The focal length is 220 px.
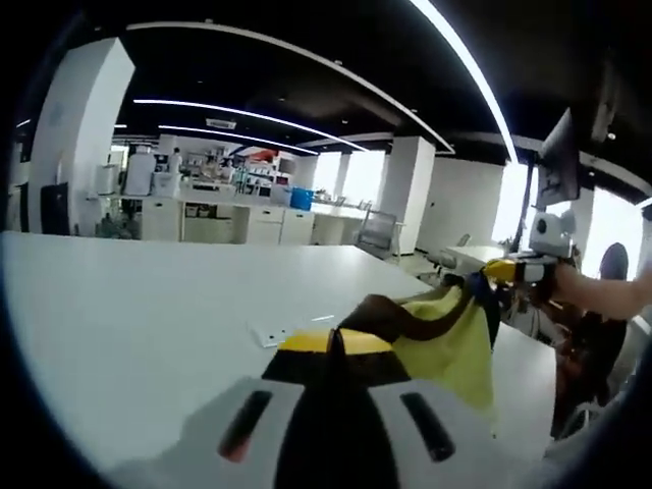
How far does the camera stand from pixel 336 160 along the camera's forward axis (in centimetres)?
580.0

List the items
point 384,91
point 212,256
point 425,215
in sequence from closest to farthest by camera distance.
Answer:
1. point 212,256
2. point 384,91
3. point 425,215

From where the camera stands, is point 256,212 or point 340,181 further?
point 340,181

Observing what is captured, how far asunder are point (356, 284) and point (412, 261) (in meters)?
3.70

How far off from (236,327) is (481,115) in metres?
3.91

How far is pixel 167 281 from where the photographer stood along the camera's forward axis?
45.2cm

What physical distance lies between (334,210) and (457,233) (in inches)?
115.56

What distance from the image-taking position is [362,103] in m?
3.26

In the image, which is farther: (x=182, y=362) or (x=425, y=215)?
(x=425, y=215)

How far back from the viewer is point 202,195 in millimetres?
2186

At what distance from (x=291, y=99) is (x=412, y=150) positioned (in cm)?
261.0

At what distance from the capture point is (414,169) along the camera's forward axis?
12.915 ft

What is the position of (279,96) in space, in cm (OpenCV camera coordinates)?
(-102.7, -270.8, 328.9)

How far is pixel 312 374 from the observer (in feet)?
0.25

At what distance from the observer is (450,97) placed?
2269mm

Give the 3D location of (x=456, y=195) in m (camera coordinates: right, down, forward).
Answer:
(2.830, -1.036, 4.292)

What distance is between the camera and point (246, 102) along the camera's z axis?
138.55 inches
